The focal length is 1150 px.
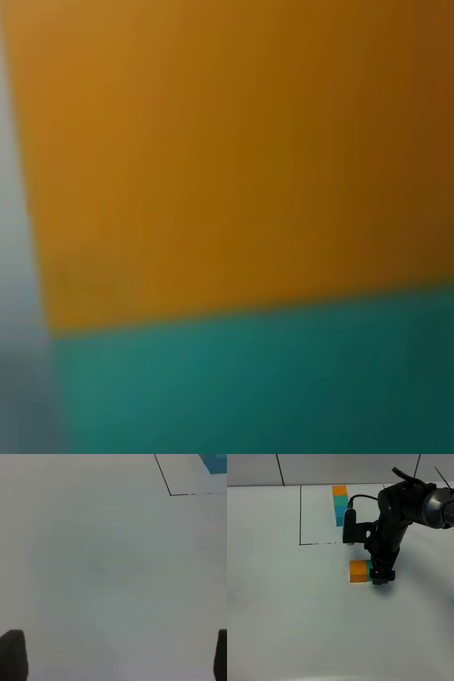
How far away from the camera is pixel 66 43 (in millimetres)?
98

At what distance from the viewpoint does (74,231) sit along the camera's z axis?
10.3cm

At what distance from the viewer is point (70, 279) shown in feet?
0.34

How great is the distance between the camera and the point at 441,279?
0.11 meters

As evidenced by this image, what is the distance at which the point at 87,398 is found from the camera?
4.22 inches

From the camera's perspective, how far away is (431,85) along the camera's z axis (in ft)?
0.33

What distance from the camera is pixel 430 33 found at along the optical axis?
0.10 meters

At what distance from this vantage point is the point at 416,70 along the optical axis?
101mm

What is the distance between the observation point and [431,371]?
0.11 meters
